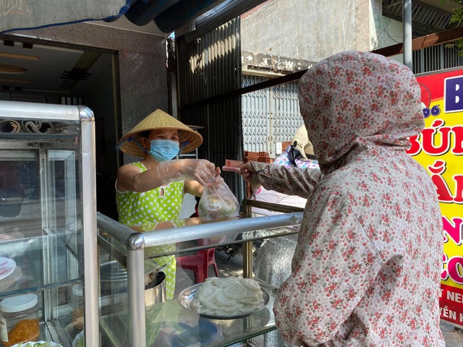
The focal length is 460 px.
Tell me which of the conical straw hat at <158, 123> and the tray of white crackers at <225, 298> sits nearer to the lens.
the tray of white crackers
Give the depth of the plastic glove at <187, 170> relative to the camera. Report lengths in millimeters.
1908 mm
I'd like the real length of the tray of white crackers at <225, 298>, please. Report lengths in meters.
0.370 m
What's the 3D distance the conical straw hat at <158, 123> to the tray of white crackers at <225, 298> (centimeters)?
106.6 cm
